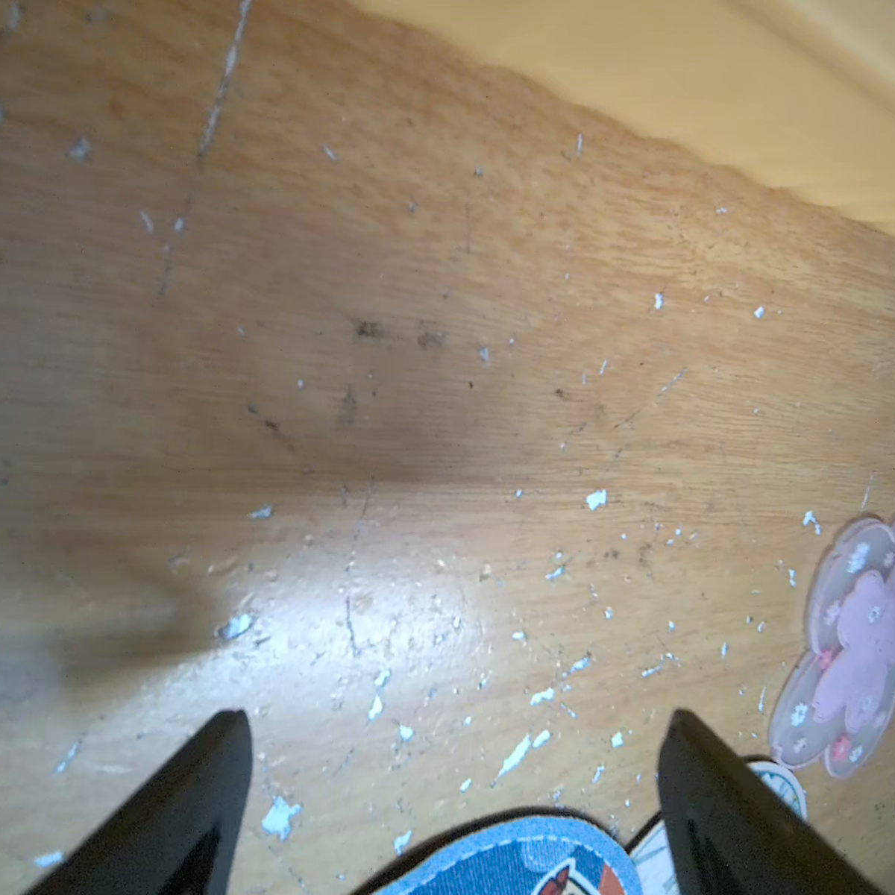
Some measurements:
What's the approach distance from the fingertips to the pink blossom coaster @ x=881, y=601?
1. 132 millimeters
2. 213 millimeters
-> 1.
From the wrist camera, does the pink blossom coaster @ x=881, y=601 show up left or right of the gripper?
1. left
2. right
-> 2.
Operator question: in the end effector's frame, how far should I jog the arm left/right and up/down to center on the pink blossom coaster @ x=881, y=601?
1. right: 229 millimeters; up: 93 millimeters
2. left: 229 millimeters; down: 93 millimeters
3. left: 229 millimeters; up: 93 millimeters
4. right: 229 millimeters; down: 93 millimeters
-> 4.
